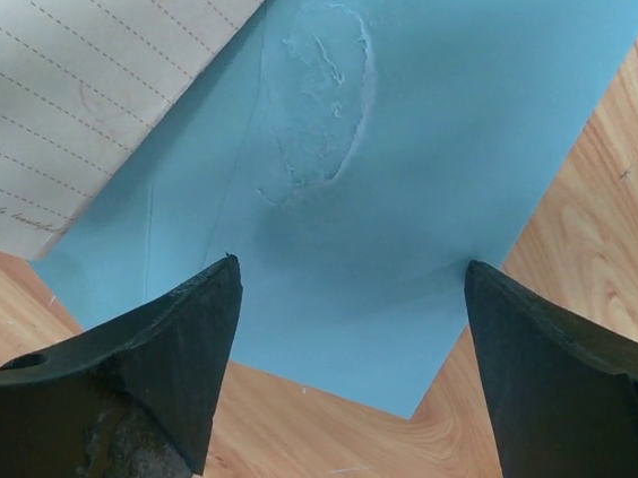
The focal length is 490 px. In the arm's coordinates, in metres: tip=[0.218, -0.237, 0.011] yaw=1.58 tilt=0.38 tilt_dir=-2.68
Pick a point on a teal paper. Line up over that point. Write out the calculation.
Teal paper: at (348, 161)
Going straight down, the gripper lands at: (358, 256)
Gap right in the image: about -0.004 m
Gap up in the image: about 0.033 m
Image right, in the arm's axes = (cos(yaw), sin(yaw)) = (cos(1.58), sin(1.58)) = (-0.009, 1.000)
Image up, in the arm's axes = (-sin(yaw), cos(yaw)) = (-1.000, -0.009)
Move = gap right * image right + gap up * image up = -0.004 * (-0.009, 1.000) + 0.033 * (-1.000, -0.009) = (-0.033, -0.004) m
Target = tip + move = (0.218, -0.237) + (-0.033, -0.004) = (0.185, -0.241) m
Distance to move = sqrt((-0.033)^2 + (-0.004)^2) = 0.033 m
Already lined up (within 0.02 m)? 0.033 >= 0.02, so no
